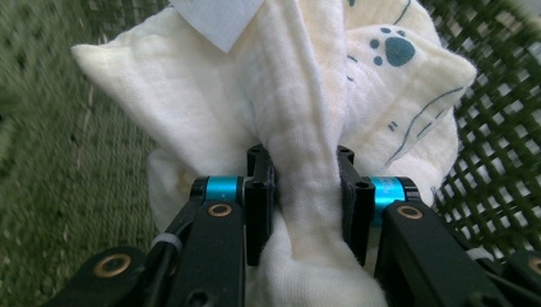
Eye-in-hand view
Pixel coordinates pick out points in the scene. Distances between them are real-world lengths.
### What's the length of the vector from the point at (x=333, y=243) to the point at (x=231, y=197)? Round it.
About 3 cm, straight-line.

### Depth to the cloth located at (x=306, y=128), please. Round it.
It's roughly 9 cm from the lens.

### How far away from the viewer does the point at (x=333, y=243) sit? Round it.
8 cm, roughly.

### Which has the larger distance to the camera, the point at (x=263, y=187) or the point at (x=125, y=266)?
The point at (x=263, y=187) sits farther back.

